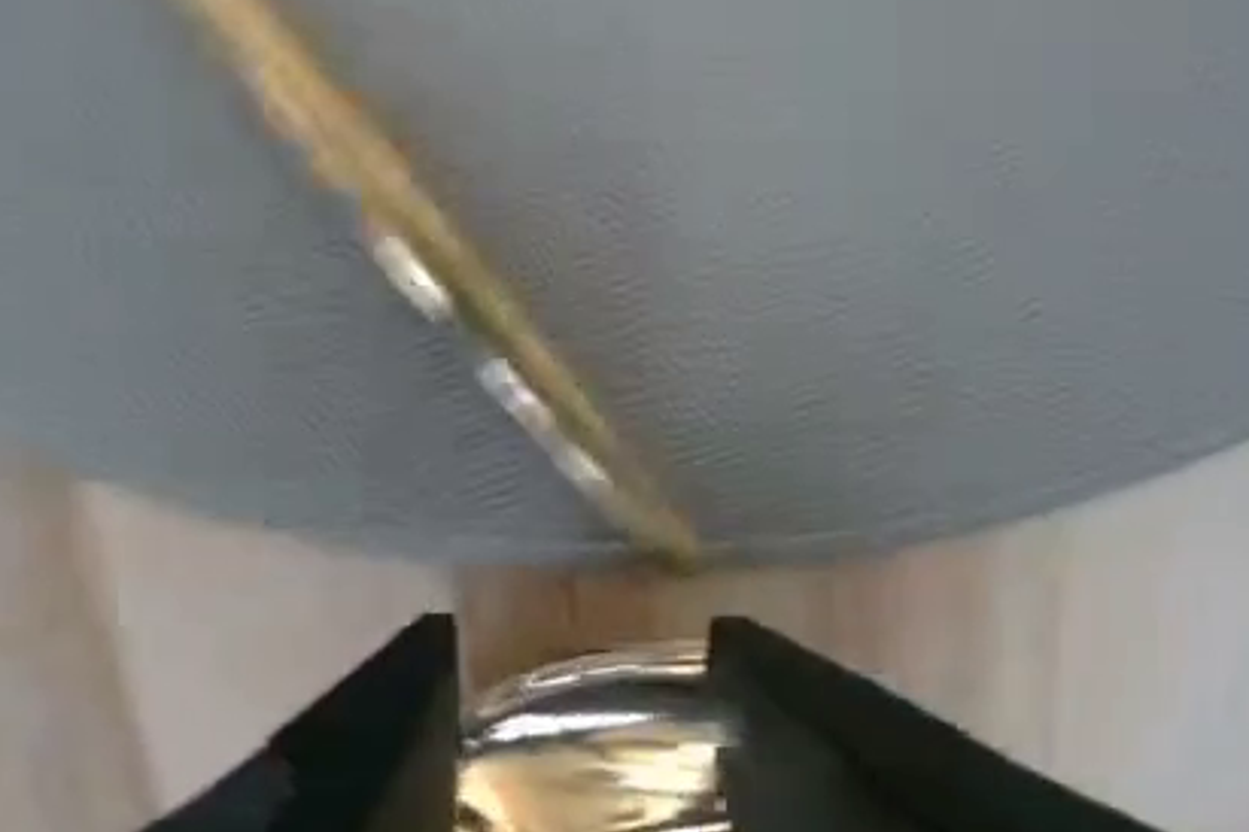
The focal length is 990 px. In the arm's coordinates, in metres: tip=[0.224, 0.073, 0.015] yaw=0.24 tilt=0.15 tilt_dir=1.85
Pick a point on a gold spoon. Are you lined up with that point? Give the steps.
Gold spoon: pixel (581, 766)
Where the gripper would land: (596, 655)
Error right in the picture ≈ -0.002 m
Error up in the picture ≈ -0.012 m
Picture right, in the arm's axes = (cos(yaw), sin(yaw)) = (cos(0.24), sin(0.24)) = (0.971, 0.238)
Picture up, in the arm's axes = (-sin(yaw), cos(yaw)) = (-0.238, 0.971)
Move = error right · picture right + error up · picture up = -0.002 · (0.971, 0.238) + (-0.012) · (-0.238, 0.971) = (0.001, -0.012) m
Target = tip + move = (0.224, 0.073) + (0.001, -0.012) = (0.225, 0.061) m
Distance to move = √(0.001² + (-0.012)²) = 0.012 m
Lined up (within 0.02 m)? 0.012 < 0.02, so yes
